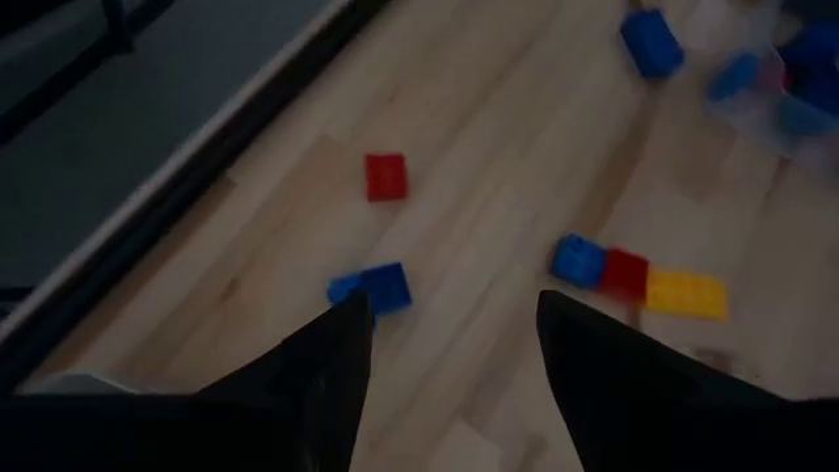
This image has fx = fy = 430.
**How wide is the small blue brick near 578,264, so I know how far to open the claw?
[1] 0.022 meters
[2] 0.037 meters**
2

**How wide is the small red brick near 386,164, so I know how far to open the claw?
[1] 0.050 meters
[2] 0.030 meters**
2

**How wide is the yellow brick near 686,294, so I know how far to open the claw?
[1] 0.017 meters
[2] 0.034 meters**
2

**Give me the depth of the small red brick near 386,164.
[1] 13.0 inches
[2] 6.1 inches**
1

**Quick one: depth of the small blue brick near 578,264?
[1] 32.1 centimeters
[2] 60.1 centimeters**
1

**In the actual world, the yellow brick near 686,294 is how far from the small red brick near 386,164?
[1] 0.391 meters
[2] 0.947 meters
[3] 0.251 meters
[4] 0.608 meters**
3

